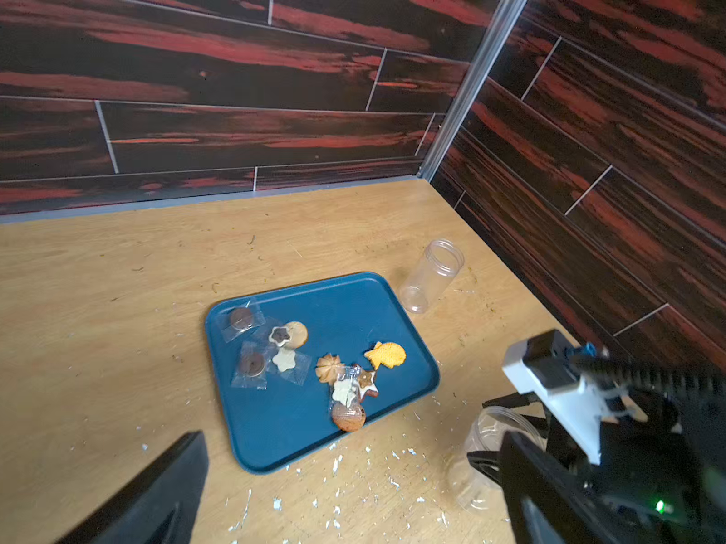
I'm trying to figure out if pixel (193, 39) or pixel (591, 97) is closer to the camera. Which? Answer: pixel (193, 39)
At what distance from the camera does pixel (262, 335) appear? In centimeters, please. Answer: 42.1cm
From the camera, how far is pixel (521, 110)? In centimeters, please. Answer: 68.4cm
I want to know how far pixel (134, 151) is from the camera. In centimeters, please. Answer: 43.7cm
